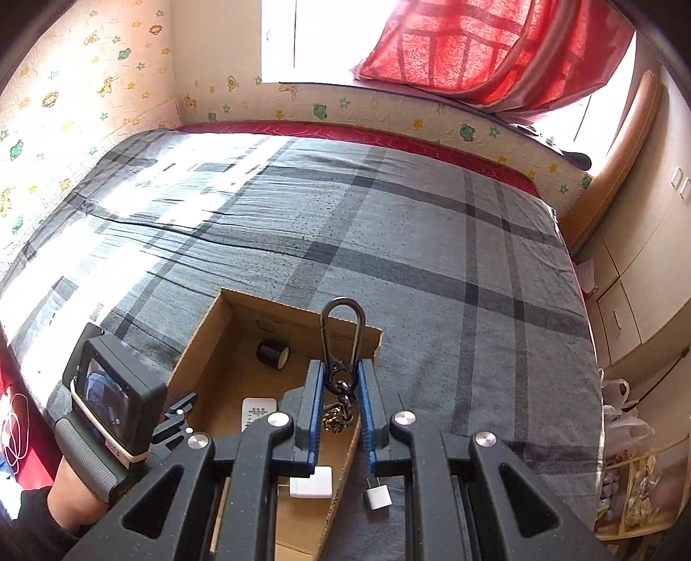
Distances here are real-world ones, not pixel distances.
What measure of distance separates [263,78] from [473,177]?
1.113 metres

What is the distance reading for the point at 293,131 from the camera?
3.277 ft

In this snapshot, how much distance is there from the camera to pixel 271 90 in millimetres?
1003

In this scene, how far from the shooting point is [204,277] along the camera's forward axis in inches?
18.73

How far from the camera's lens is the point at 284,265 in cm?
49.5

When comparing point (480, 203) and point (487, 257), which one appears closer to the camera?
point (487, 257)

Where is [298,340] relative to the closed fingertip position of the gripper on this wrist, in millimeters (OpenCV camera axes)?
(-59, 20, 233)

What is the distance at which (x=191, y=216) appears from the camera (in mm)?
590

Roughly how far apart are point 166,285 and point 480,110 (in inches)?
51.41

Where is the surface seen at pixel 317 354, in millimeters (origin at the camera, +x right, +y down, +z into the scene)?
(-34, 78, 376)

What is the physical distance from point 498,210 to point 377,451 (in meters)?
0.799

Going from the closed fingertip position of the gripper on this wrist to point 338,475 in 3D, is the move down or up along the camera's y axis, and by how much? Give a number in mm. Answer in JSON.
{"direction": "down", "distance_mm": 190}

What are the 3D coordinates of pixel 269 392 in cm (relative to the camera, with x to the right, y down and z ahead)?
(-10.1, 13.3, 35.5)

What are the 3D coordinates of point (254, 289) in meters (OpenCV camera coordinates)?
(-0.154, -0.018, 0.459)

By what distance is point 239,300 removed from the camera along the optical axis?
0.330 meters

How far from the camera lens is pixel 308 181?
26.65 inches

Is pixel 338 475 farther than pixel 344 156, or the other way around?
pixel 344 156

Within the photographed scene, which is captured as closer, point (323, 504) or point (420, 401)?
point (323, 504)

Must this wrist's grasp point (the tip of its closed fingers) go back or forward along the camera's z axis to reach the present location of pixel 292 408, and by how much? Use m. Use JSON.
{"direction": "back", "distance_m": 0.042}

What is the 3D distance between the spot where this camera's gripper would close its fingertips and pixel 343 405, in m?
0.018

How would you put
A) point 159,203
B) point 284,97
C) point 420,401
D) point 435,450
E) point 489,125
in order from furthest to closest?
point 284,97, point 489,125, point 159,203, point 420,401, point 435,450

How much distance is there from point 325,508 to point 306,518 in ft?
0.094

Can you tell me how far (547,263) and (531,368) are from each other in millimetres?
336

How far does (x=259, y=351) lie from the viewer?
0.361 meters

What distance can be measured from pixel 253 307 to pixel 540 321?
1.784ft

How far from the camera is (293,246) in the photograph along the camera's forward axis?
1.730ft

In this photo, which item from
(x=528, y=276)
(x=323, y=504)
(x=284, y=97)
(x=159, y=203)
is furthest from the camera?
(x=284, y=97)
